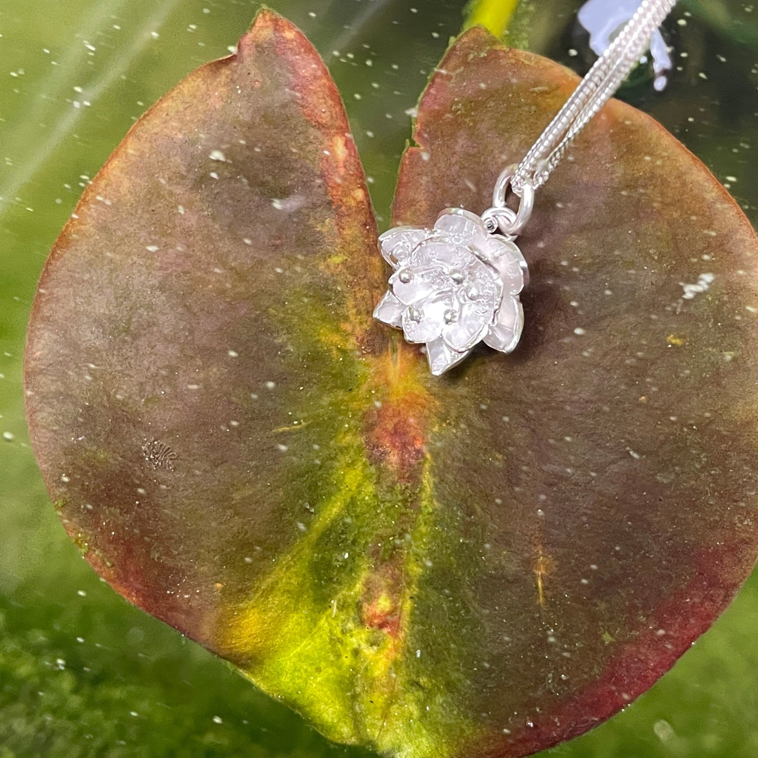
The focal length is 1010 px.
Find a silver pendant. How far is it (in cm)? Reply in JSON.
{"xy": [457, 281], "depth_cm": 8.7}
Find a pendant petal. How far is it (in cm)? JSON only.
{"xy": [506, 326], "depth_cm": 8.5}
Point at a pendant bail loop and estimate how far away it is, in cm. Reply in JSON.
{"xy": [504, 212], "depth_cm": 8.7}
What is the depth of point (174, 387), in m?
0.09
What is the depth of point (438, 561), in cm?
9.0
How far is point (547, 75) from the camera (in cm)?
9.0
